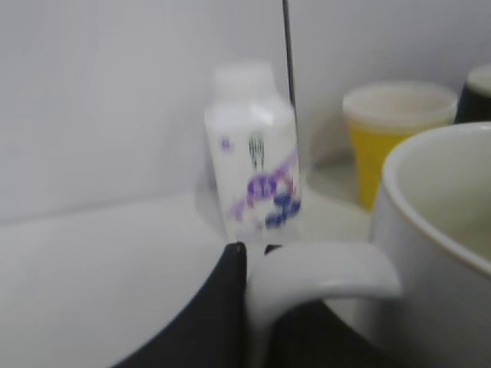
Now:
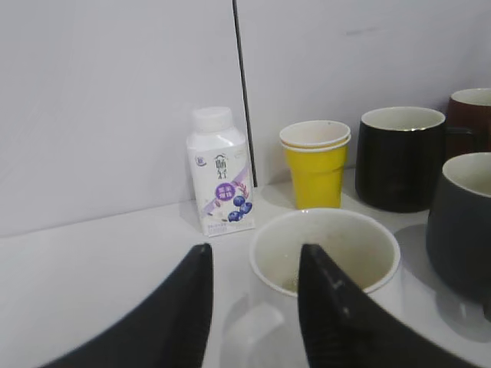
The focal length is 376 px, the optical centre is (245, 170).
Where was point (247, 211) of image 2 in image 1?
[293, 215]
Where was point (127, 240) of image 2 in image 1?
[126, 249]
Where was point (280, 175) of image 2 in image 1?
[332, 157]
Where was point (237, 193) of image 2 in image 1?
[279, 189]
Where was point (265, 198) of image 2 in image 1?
[315, 189]
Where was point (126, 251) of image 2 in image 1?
[122, 267]
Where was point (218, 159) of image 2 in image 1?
[252, 142]
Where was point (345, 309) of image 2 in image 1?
on the gripper
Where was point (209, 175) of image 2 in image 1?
[239, 164]
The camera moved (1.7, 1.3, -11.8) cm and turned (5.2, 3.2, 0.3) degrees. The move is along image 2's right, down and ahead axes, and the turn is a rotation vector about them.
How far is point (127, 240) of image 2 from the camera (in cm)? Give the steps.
Match in image 1: (126, 249)
Lens distortion: small
Without the rotation = (126, 249) rotated by (-5.2, -3.2, -0.3) degrees = (100, 288)
Parallax in y = 288 - 240 = 48 px
Pixels from centre = 288 - 170 = 118 px
Depth = (focal length * move down - pixels from centre * move ahead) / parallax = (376 * 1.3 - 118 * (-11.8)) / 48 = (488.8 - (-1392.4)) / 48 = 1881.2 / 48 = 39.2 cm
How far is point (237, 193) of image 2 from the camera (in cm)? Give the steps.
Match in image 1: (279, 189)
Lens distortion: small
Without the rotation = (279, 189) rotated by (-5.2, -3.2, -0.3) degrees = (258, 223)
Parallax in y = 223 - 193 = 30 px
Pixels from centre = 223 - 170 = 53 px
Depth = (focal length * move down - pixels from centre * move ahead) / parallax = (376 * 1.3 - 53 * (-11.8)) / 30 = (488.8 - (-625.4)) / 30 = 1114.2 / 30 = 37.1 cm
